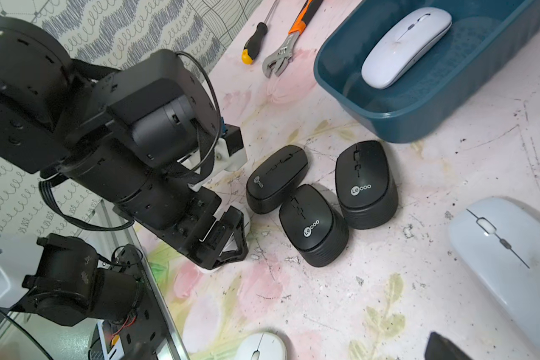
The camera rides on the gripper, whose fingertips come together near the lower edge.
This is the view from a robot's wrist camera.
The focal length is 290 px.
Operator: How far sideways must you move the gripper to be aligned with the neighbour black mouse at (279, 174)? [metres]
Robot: Left: 0.013 m.
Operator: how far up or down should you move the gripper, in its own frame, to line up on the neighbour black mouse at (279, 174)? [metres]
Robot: Down: 0.052 m.
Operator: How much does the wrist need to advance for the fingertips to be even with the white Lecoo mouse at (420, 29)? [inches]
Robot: Roughly 12.2 in.
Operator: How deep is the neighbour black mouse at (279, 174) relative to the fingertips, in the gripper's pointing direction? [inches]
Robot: Roughly 10.5 in.
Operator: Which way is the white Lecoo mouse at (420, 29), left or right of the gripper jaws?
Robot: Right.
